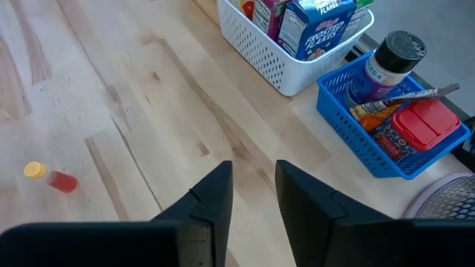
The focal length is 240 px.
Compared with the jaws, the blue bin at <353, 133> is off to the right.
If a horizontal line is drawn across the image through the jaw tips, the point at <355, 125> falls above it.
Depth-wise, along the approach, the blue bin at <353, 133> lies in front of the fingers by 18 centimeters.
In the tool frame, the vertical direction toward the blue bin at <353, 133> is down.
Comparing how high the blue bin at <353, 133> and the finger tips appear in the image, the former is higher.
